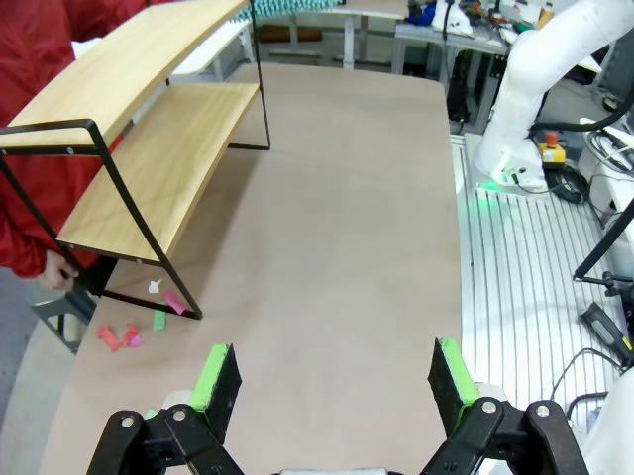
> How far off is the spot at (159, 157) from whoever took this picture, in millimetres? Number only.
503
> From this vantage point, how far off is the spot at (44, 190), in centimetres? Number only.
52.7
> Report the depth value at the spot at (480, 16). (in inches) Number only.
69.7
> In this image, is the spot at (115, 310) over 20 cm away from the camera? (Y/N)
Y
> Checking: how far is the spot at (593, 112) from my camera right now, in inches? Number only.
65.7
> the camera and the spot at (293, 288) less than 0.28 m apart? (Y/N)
N
